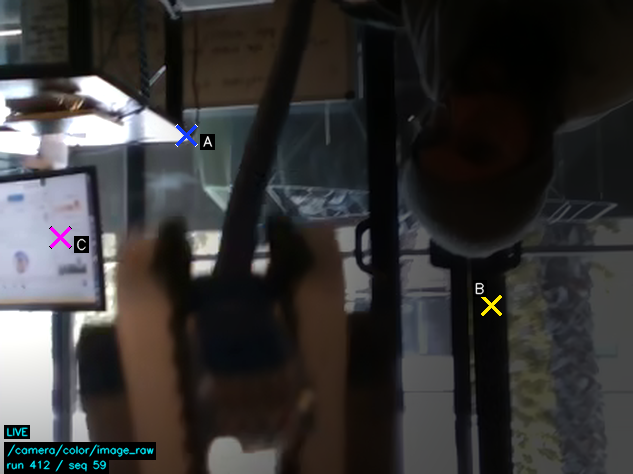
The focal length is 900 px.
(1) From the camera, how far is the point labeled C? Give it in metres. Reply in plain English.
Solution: About 2.03 m from the camera.
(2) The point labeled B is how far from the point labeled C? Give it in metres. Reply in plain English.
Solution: approx 1.13 m
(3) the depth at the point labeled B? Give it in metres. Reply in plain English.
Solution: It's about 2.43 m away.
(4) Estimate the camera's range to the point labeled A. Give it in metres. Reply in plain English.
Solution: The point labeled A sits about 2.19 m away.
